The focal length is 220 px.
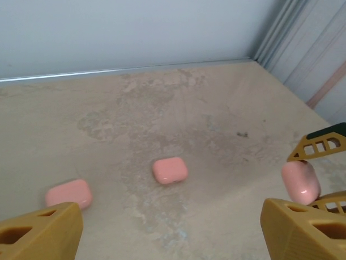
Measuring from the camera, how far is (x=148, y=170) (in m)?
0.39

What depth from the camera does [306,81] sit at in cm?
74.6

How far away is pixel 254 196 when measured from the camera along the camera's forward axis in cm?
41.4

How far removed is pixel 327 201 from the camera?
0.23 meters

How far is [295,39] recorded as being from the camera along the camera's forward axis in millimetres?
748

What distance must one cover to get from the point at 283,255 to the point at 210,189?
1.086 ft

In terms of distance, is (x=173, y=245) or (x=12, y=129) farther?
(x=12, y=129)

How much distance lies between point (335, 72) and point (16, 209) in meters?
0.85

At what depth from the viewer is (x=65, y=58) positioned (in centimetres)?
56.7

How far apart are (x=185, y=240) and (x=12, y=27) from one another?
54.4 cm

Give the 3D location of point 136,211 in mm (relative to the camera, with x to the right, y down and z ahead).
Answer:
(-57, 125, 338)

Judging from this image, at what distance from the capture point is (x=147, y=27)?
0.61 m

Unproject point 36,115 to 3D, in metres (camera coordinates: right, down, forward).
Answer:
(-0.260, -0.028, 0.409)

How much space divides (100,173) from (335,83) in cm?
72.4

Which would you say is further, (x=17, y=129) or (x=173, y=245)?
(x=17, y=129)

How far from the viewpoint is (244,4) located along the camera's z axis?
0.71 m

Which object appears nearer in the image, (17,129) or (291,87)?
(17,129)

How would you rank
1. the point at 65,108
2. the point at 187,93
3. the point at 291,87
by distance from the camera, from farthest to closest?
the point at 291,87, the point at 187,93, the point at 65,108

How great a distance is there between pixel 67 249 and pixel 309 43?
2.818ft

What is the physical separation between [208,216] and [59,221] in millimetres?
324

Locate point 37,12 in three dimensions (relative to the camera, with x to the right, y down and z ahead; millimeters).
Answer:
(-291, -251, 461)

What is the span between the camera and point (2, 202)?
29.8 centimetres

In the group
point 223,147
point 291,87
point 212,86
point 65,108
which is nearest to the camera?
point 65,108
